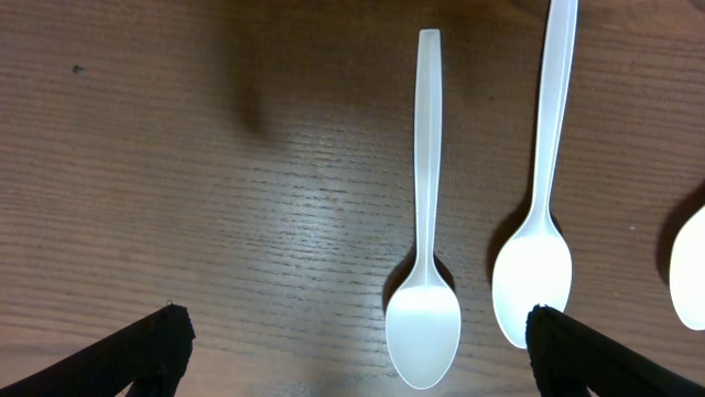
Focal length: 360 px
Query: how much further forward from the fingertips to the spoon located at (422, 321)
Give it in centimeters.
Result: 6.0 cm
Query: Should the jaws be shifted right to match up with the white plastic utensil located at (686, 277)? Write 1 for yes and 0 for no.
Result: 1
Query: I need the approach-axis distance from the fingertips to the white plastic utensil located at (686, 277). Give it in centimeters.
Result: 6.3 cm
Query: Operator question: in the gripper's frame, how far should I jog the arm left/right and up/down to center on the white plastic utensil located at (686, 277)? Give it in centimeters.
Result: 15.7 cm to the right, 3.4 cm down
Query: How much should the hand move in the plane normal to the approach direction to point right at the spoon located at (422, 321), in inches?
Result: 1.3 in to the right, 2.3 in down
